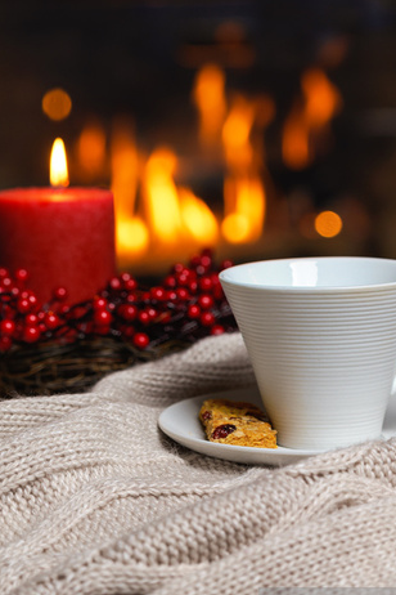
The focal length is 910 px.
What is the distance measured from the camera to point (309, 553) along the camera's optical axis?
401 millimetres

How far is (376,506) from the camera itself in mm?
425

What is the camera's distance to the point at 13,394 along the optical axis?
2.15ft

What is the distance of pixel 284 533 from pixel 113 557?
0.08 m

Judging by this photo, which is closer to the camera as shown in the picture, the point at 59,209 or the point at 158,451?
the point at 158,451

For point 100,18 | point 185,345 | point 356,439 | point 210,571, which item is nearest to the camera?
point 210,571

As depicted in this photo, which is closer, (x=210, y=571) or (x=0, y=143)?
(x=210, y=571)

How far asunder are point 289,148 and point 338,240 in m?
0.20

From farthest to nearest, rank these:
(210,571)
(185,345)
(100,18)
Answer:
(100,18) → (185,345) → (210,571)

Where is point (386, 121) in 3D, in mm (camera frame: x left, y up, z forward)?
(-370, 345, 1785)

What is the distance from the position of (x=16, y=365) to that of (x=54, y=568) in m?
0.28

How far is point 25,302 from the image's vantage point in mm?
646

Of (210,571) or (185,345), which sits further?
(185,345)

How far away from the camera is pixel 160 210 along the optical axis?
1805 mm

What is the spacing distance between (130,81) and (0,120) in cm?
26

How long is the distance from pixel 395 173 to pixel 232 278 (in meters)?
1.31

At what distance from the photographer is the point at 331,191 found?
1798 mm

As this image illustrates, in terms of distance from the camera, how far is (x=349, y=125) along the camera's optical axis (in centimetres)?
179

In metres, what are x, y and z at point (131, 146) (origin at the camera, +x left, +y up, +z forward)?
(0.13, 0.30, 1.79)

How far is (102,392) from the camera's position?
62 cm

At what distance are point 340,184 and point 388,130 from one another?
143 mm

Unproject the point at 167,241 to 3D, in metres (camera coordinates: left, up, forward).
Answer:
(0.06, 0.11, 1.80)

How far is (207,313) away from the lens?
27.2 inches
